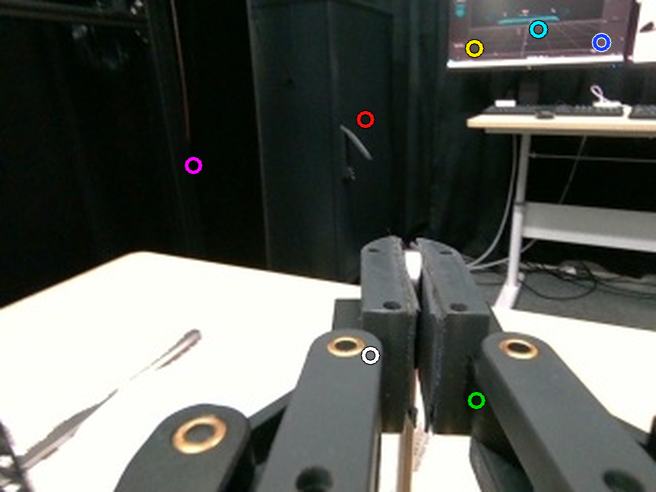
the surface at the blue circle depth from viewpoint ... 1.38 m.
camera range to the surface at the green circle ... 0.07 m.
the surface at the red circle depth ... 1.74 m.
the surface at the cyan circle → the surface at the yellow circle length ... 0.22 m.
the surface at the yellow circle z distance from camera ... 1.58 m.
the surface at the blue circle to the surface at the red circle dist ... 0.85 m.
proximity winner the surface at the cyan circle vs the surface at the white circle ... The surface at the white circle.
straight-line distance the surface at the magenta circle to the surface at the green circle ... 1.62 m.
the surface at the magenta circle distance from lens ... 1.59 m.
